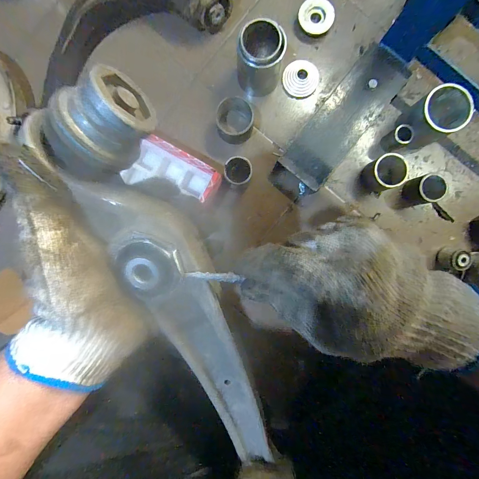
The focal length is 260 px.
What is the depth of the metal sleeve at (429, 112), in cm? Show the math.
Edges: (394, 126), (468, 92)
Physical size ≈ 16.8 cm
Apparent size = √((468 - 394)² + (126 - 92)²) = 81 px
Distance = focal length · physical size / apparent size = 260 · 16.8 / 81 = 53.9 cm
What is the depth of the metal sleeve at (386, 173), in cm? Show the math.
Edges: (359, 181), (407, 165)
Physical size ≈ 10.7 cm
Apparent size = √((407 - 359)² + (181 - 165)²) = 51 px
Distance = focal length · physical size / apparent size = 260 · 10.7 / 51 = 54.5 cm
